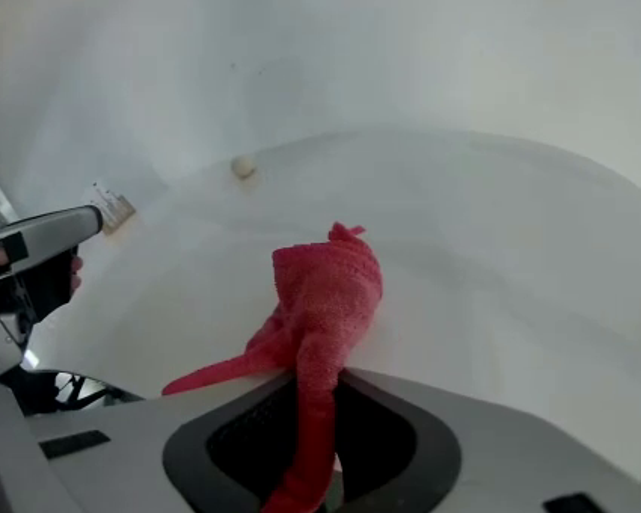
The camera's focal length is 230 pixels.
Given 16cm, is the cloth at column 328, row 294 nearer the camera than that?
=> Yes
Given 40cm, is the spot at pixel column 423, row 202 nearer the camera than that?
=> Yes
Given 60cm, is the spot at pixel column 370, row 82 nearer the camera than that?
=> Yes
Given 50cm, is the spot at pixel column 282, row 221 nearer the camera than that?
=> Yes
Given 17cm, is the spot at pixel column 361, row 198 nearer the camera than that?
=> No
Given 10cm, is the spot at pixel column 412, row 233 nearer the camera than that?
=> No
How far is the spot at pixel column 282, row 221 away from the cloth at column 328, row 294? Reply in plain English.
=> Just about 18.1cm.
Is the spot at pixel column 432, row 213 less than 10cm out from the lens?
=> No
